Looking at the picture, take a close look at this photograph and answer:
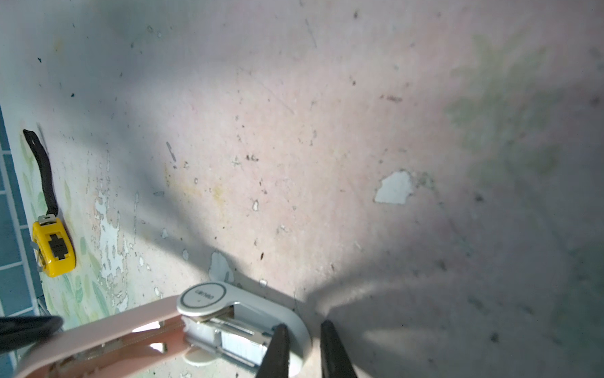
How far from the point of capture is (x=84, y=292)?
269 millimetres

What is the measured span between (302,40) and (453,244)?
3.11 inches

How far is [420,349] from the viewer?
0.07 metres

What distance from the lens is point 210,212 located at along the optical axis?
123mm

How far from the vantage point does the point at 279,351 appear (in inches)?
2.92

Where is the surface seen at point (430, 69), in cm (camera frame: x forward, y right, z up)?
(6.5, 3.5, 3.1)

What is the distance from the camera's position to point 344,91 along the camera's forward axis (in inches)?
3.07

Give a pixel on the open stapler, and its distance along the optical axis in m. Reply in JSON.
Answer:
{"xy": [242, 308], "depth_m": 0.100}

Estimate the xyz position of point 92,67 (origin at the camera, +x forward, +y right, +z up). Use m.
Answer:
(0.171, -0.151, 0.081)

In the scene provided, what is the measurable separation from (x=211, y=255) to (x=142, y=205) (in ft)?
0.24

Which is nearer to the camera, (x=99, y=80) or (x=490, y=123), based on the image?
(x=490, y=123)

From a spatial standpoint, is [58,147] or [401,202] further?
[58,147]

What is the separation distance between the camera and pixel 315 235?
9.1cm

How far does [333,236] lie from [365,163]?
28mm

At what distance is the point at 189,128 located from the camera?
4.84 inches

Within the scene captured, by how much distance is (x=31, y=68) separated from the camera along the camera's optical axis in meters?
0.24

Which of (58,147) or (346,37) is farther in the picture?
(58,147)

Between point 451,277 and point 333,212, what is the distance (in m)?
0.04
